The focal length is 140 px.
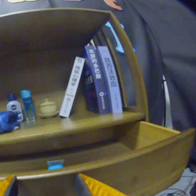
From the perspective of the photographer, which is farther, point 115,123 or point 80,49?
point 80,49

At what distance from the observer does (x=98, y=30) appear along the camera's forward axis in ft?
1.724

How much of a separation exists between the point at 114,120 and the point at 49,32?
0.437 m

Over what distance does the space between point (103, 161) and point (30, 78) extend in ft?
1.894

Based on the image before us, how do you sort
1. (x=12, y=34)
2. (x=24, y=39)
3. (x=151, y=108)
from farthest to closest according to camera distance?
(x=151, y=108), (x=24, y=39), (x=12, y=34)

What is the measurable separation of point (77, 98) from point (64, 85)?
9.5cm

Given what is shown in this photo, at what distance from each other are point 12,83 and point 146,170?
25.04 inches

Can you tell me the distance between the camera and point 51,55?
63.9 centimetres

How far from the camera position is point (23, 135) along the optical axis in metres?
0.260

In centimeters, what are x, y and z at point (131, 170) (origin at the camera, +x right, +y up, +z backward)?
(5.3, -10.2, -15.9)

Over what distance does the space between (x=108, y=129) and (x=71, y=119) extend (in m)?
0.156

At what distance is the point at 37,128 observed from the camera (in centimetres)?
33.1

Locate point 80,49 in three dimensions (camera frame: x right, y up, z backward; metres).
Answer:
(-0.070, 0.297, -0.705)

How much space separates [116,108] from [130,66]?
0.511 ft

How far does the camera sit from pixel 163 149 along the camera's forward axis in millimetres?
180

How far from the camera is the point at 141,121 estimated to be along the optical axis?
36.9 centimetres

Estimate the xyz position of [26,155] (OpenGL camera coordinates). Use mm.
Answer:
(-230, -221, -376)

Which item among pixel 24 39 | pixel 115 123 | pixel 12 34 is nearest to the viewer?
pixel 115 123

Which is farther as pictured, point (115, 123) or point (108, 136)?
point (108, 136)

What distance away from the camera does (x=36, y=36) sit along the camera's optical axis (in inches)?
18.55

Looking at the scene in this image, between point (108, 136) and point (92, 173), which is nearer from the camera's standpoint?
point (92, 173)

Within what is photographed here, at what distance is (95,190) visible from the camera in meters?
0.095

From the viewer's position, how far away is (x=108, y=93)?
455 mm
